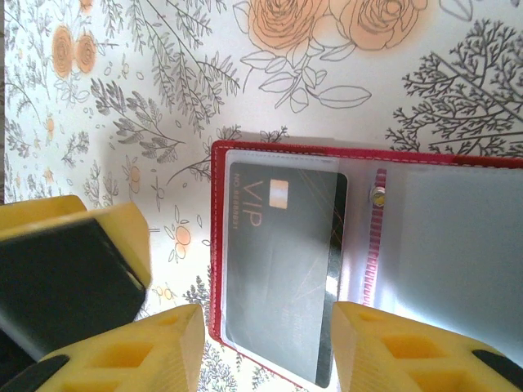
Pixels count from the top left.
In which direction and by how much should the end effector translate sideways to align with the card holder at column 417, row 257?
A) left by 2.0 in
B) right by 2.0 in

B

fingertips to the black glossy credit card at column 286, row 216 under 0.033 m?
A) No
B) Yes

A

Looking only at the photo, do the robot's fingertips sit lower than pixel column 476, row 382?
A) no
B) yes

A

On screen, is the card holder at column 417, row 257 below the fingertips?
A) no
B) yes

A

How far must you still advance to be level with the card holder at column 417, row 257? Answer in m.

0.020 m

